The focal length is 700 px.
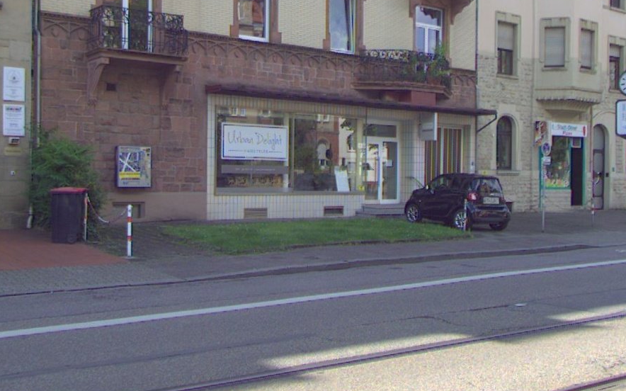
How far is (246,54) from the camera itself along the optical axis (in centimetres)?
2015

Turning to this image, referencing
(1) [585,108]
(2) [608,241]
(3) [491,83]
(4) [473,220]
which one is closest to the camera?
(2) [608,241]

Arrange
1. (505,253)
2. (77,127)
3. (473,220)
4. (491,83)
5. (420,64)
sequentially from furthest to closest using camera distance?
1. (491,83)
2. (420,64)
3. (473,220)
4. (77,127)
5. (505,253)

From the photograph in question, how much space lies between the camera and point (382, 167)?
25629 mm

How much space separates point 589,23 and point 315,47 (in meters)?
13.6

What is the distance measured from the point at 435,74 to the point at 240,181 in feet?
24.5

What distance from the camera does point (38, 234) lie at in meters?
13.6

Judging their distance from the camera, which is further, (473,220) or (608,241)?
(473,220)

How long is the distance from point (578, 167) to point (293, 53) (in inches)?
609

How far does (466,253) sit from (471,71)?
527 inches

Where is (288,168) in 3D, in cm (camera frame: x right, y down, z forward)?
(-90, -94, 2483)

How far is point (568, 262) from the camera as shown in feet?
42.5

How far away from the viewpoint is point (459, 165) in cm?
2668

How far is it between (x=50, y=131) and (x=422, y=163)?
1367 centimetres

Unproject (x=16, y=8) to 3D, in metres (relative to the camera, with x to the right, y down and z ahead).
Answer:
(-6.99, -4.25, 15.65)

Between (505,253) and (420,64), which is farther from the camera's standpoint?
(420,64)

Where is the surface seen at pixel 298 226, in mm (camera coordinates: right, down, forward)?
(-350, 658, 15527)

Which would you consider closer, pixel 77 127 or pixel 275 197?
pixel 77 127

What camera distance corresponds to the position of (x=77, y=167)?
14.3 meters

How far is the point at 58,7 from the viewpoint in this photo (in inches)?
650

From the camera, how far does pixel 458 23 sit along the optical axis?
26006 mm

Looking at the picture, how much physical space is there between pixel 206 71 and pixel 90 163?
5.25 m

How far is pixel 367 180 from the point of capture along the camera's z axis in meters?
26.4
